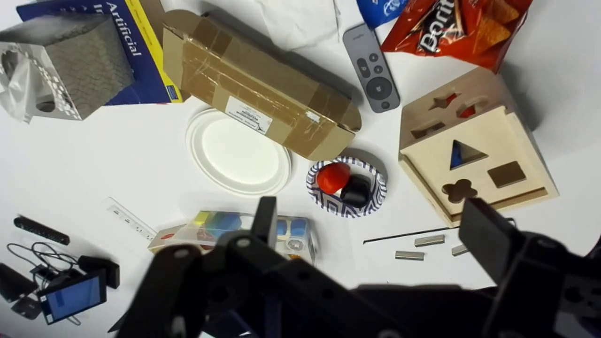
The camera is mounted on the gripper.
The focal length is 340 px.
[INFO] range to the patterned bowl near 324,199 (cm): 68
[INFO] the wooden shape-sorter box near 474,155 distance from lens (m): 0.44
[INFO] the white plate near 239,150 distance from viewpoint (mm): 692
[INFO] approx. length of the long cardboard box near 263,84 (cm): 30
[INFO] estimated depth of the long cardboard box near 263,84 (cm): 49
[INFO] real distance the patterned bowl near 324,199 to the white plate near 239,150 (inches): 8
